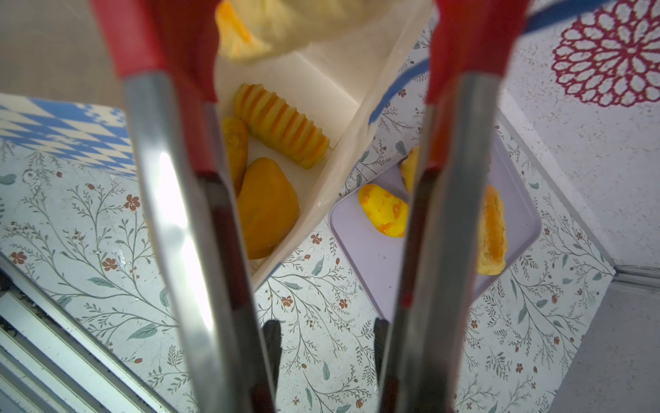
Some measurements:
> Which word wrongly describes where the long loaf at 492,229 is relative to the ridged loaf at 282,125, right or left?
Left
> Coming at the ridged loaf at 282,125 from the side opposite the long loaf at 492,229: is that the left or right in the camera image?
Left
